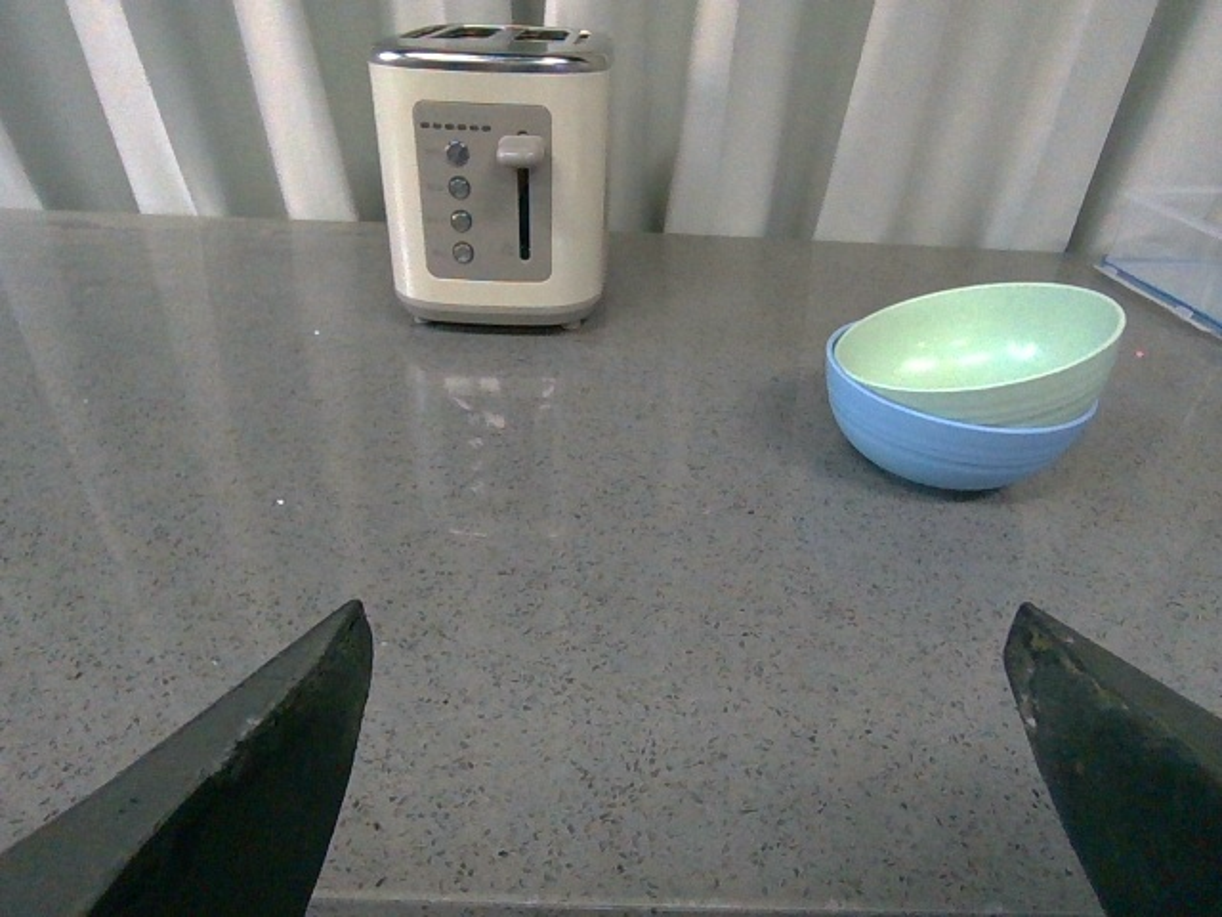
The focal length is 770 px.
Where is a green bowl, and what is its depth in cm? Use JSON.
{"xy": [999, 354], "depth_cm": 43.4}
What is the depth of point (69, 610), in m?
0.303
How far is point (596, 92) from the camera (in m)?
0.471
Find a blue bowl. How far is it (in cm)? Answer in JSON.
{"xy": [930, 449], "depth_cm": 36.0}
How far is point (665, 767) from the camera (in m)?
0.253
